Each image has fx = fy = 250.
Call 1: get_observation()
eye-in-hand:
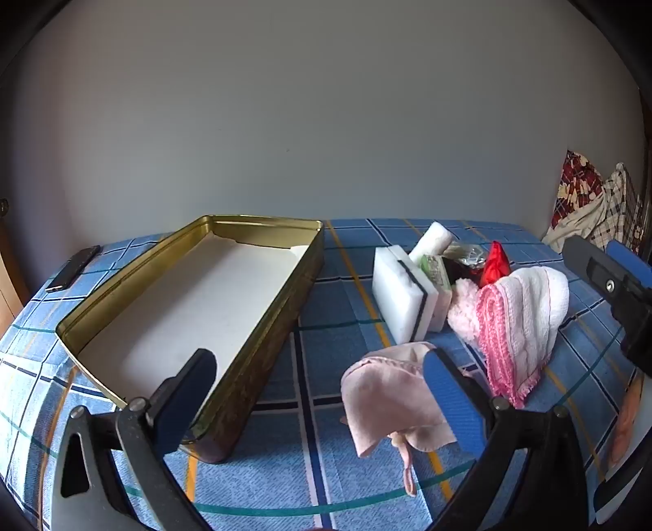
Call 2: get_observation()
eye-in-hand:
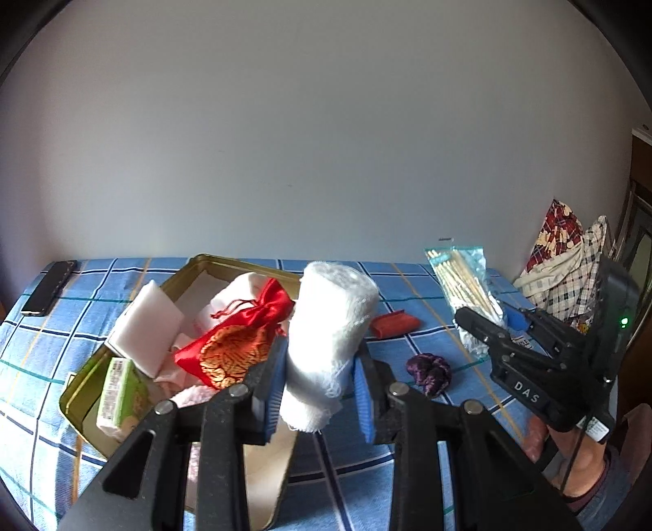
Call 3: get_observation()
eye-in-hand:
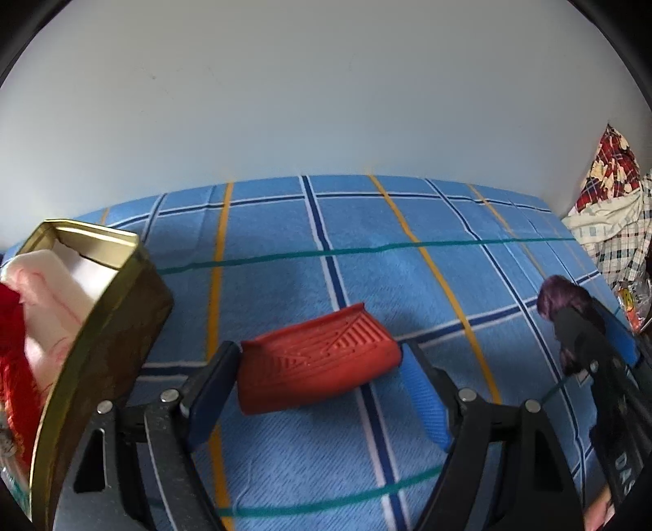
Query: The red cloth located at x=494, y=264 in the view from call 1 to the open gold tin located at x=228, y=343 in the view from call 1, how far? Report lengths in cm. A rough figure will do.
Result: Around 25 centimeters.
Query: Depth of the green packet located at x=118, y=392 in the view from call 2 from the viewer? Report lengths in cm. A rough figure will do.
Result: About 12 centimeters.
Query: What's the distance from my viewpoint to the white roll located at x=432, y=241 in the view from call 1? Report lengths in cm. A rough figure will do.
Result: Estimated at 26 centimeters.
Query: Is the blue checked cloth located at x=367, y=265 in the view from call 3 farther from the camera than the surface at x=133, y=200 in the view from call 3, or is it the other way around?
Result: The surface at x=133, y=200 in the view from call 3 is farther.
